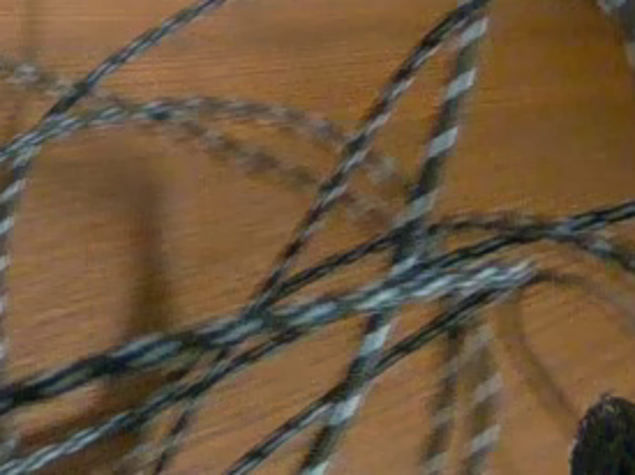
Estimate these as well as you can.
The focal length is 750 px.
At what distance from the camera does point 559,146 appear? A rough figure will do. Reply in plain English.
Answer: Maybe 43 cm.
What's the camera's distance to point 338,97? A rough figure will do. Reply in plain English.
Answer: About 32 cm from the camera.
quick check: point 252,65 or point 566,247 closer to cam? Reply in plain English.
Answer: point 252,65
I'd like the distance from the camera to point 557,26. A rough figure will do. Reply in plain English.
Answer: It's 51 cm away.
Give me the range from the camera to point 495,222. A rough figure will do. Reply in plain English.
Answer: The camera is 36 cm from point 495,222.
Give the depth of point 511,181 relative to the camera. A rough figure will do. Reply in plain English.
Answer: Approximately 38 cm.
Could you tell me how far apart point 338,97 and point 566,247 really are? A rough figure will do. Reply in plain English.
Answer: Somewhere around 14 cm.
